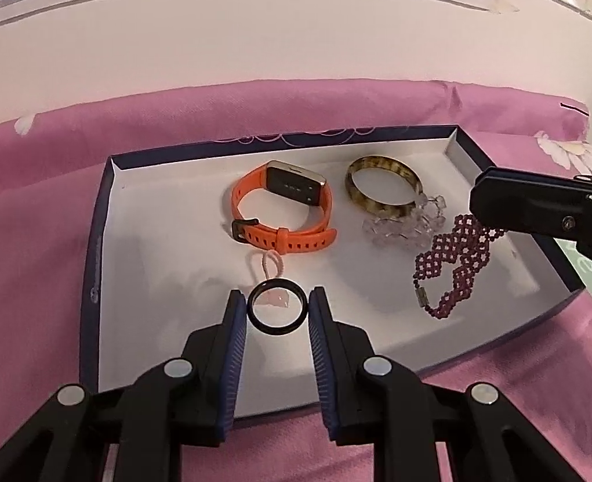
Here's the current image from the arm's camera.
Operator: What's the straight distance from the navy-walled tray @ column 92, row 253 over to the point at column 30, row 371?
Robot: 8.0 cm
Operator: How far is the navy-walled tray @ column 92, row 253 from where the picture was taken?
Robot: 17.3 cm
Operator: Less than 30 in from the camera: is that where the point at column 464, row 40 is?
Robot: yes
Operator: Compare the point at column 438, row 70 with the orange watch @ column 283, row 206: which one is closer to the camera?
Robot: the orange watch @ column 283, row 206
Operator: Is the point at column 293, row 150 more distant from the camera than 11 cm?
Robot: yes
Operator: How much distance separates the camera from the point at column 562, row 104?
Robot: 40.0 cm
